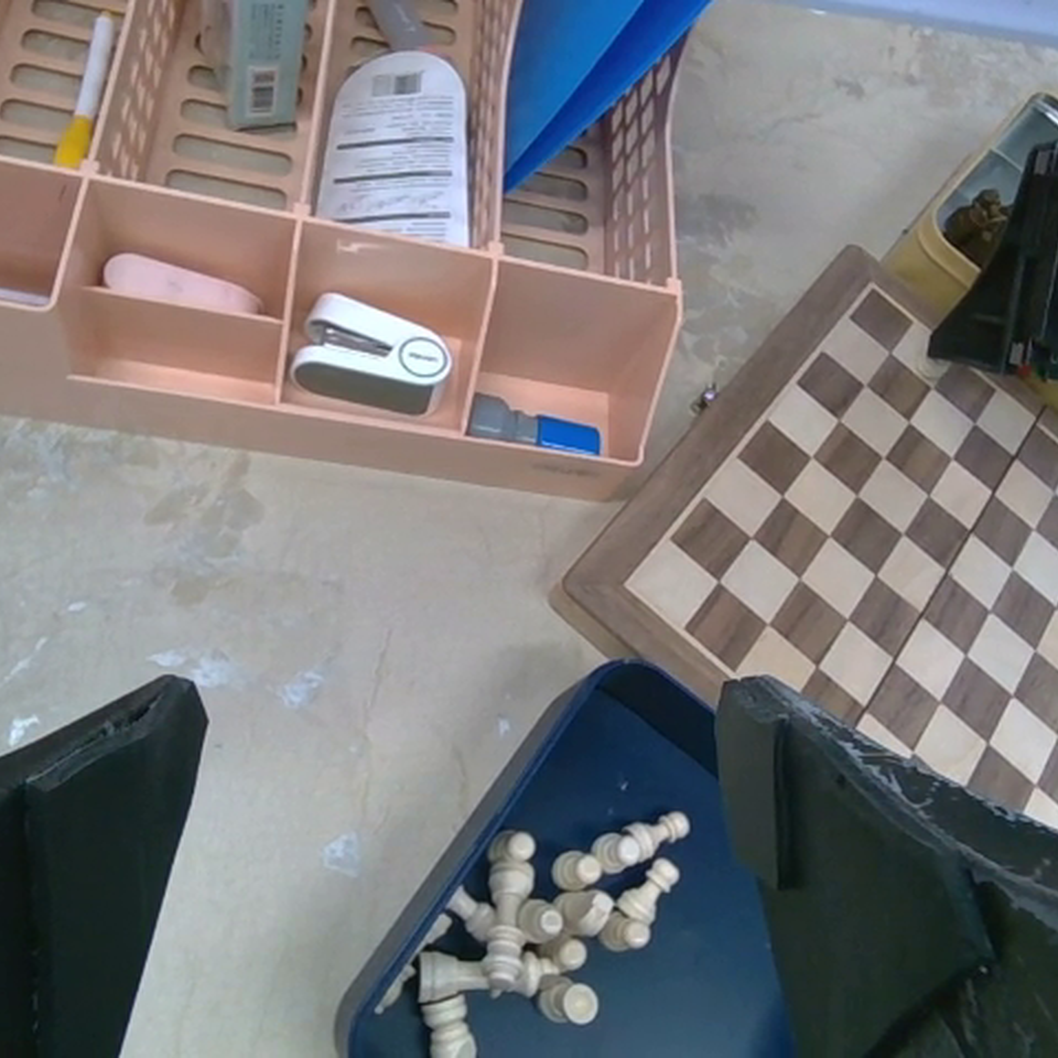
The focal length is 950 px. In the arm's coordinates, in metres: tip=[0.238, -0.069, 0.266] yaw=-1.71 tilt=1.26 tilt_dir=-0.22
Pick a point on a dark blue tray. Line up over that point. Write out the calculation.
Dark blue tray: pixel (613, 761)
Going straight down, the gripper lands at: (334, 853)
Gap right in the picture ≈ 0.117 m
Gap up in the picture ≈ 0.043 m
Picture right, in the arm's axes = (cos(yaw), sin(yaw)) = (cos(-1.71), sin(-1.71)) = (-0.139, -0.990)
Picture up, in the arm's axes = (-sin(yaw), cos(yaw)) = (0.990, -0.139)
Move = gap right * picture right + gap up * picture up = 0.117 * (-0.139, -0.990) + 0.043 * (0.990, -0.139) = (0.026, -0.122) m
Target = tip + move = (0.238, -0.069) + (0.026, -0.122) = (0.264, -0.191) m
Distance to move = sqrt(0.026^2 + (-0.122)^2) = 0.125 m
Lined up before moving (within 0.02 m)? 0.125 >= 0.02, so no
